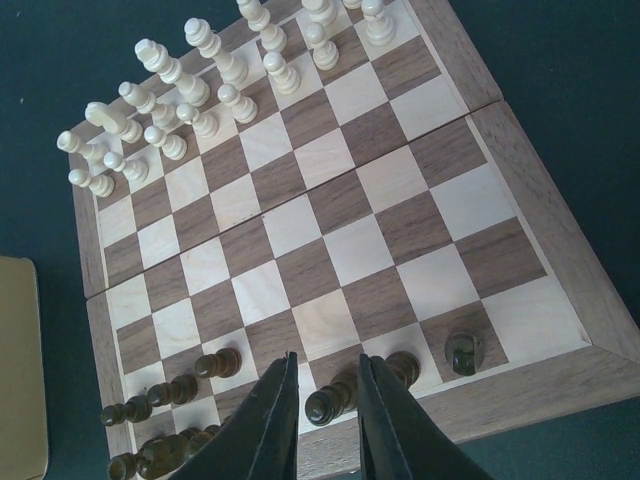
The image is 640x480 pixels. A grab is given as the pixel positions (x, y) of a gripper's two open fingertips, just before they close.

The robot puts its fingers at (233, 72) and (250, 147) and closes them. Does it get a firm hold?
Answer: No

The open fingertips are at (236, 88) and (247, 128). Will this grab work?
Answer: Yes

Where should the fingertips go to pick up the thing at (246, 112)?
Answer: [[221, 126], [264, 87]]

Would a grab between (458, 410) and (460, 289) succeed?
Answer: Yes

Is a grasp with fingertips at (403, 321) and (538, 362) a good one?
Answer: Yes

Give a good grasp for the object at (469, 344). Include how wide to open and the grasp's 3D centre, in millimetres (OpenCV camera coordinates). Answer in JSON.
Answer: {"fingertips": [[429, 348], [501, 350]], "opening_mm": 30, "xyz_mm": [66, 48, 172]}

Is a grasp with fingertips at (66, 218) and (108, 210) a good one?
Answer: No

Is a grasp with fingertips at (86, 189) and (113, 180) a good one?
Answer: Yes

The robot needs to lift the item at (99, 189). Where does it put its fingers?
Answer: [[85, 189], [114, 181]]

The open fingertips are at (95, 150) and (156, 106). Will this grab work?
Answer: No

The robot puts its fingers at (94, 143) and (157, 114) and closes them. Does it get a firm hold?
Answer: No

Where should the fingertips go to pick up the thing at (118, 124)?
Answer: [[123, 98], [128, 159]]

